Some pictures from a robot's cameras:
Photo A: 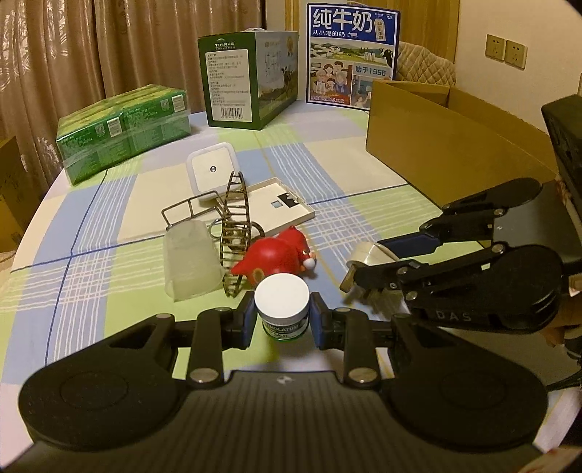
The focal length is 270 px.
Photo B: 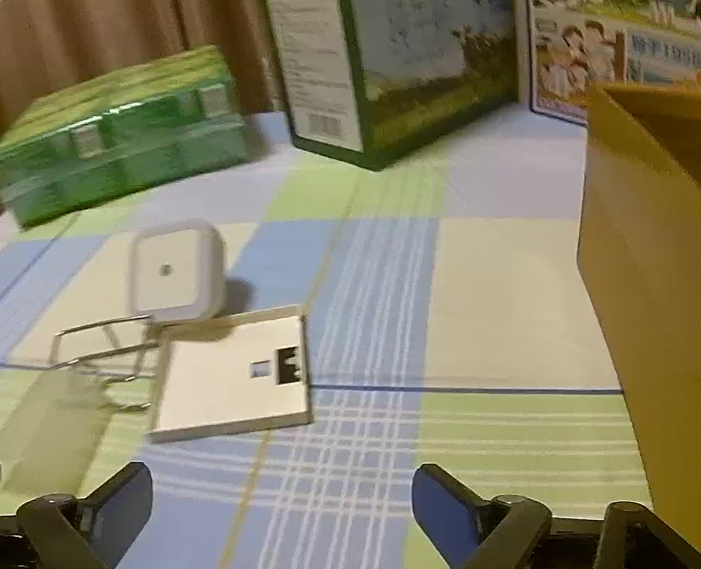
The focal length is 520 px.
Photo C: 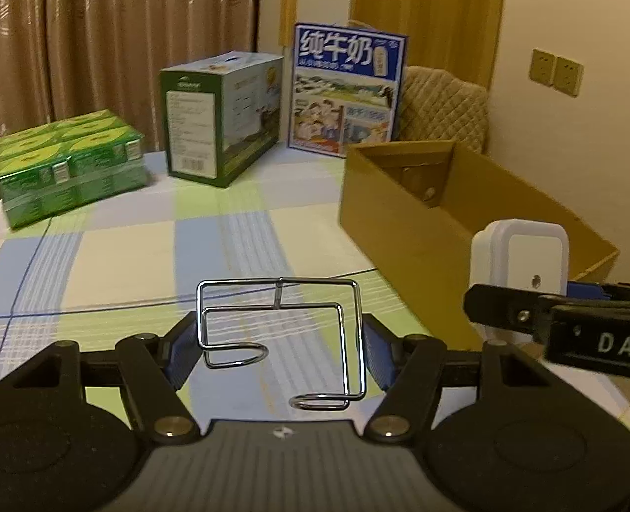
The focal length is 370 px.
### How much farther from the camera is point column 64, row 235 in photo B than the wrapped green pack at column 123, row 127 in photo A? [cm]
7.5 cm

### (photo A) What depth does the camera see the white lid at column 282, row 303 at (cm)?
13.8 cm

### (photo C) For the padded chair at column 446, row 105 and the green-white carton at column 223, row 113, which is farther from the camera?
the padded chair

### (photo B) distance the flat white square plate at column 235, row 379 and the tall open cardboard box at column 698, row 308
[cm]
23.5 cm

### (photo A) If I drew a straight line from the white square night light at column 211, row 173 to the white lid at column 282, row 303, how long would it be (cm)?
22.5 cm

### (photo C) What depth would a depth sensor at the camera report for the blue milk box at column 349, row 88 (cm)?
67.9 cm

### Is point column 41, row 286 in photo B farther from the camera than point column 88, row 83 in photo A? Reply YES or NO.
NO

